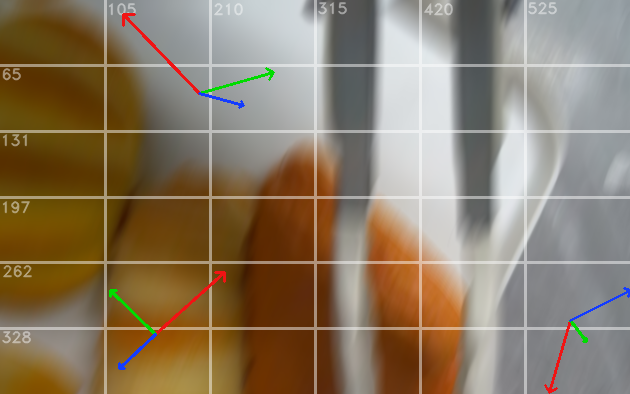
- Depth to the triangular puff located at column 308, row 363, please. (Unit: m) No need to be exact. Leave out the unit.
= 0.17
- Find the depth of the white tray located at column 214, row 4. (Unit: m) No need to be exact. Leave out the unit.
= 0.20
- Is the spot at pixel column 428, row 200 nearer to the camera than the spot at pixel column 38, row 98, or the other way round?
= spot at pixel column 38, row 98
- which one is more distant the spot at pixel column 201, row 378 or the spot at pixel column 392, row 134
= spot at pixel column 392, row 134
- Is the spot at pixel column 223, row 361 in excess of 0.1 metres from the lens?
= Yes.
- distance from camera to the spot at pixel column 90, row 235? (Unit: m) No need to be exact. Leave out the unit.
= 0.17
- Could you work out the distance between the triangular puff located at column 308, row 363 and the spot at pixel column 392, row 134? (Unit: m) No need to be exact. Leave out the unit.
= 0.10
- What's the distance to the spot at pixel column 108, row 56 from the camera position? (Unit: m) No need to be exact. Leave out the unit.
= 0.18
